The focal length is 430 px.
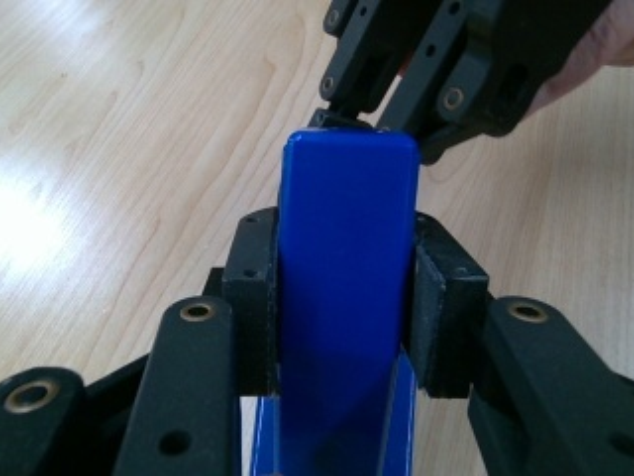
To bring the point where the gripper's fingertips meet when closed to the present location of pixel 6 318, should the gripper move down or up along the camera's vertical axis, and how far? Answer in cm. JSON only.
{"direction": "down", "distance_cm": 3.2}

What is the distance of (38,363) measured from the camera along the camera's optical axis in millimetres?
187

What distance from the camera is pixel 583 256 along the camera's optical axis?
0.178 meters

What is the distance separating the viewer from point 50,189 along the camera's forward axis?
0.247 metres

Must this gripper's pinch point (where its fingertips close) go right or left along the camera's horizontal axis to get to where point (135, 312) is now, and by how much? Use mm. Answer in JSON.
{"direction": "left", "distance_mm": 86}

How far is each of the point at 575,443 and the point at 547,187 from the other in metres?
0.176

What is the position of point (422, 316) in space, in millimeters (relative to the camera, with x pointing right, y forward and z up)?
(18, 73, -13)

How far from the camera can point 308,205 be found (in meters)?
0.071

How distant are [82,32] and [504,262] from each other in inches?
14.12

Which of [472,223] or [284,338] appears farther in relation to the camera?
[472,223]

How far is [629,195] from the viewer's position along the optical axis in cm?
18.9

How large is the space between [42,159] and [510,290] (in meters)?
0.275

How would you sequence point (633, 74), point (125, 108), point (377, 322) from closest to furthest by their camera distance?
1. point (377, 322)
2. point (633, 74)
3. point (125, 108)

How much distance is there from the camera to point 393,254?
7.2cm

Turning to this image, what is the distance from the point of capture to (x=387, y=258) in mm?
73

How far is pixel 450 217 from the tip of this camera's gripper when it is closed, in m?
0.102

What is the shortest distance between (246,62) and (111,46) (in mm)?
121

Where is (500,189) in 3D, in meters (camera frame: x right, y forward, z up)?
(0.083, 0.200, 0.022)

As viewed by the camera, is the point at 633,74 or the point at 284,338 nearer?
the point at 284,338

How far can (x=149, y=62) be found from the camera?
0.986 ft

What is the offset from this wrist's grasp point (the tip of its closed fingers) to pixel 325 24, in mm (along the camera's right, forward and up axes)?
(0, 33, 80)

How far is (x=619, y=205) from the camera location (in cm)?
18.8

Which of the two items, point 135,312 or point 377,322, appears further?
point 135,312

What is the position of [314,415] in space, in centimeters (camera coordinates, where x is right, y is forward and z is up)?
(-0.1, 8.1, -3.3)

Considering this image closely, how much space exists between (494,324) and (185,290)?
15.8cm

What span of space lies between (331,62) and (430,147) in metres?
0.048

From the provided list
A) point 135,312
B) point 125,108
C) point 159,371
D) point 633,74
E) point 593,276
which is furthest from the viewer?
point 125,108
